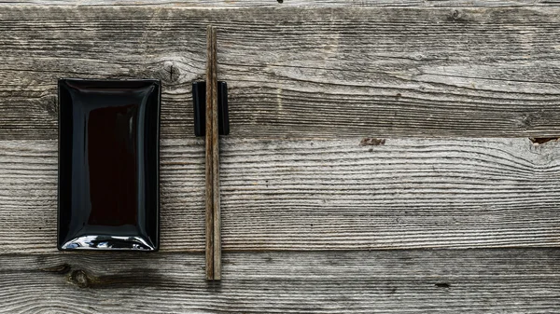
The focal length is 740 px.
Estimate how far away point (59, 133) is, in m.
0.650
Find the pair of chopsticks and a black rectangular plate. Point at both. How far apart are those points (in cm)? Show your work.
Pair of chopsticks: pixel (213, 164), depth ≈ 65.5 cm
Black rectangular plate: pixel (109, 165), depth ≈ 65.5 cm
Offset across the image ≈ 9.2 cm
Depth offset = 65.5 - 65.5 = 0.0 cm
Straight-line distance = √(offset across the image² + depth offset²) = √(9.2² + 0.0²) = 9.2 cm
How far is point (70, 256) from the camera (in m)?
0.673
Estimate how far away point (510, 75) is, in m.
0.679
